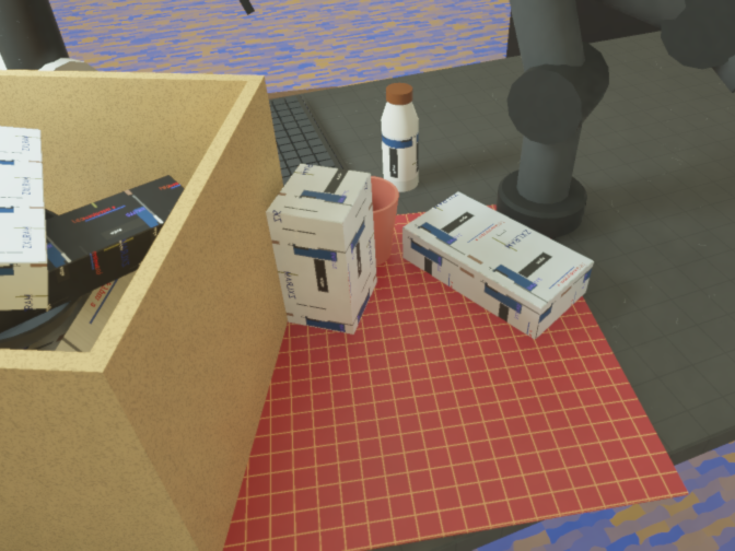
**How far is the bottle at pixel [400, 138] to the box at pixel [325, 246], in centimeters? Leave out the unit.**
24.4

**How far back from the lens is the bottle at pixel [400, 138], in centimeters? Leave out the unit.**
70.6

**Report the depth value at the box at pixel [325, 246]. (in centimeters) Leave out the unit.**
51.5

**Find the distance between the spot at [289, 204] and the camera. (in centimeters) Leave out the unit.**
51.4

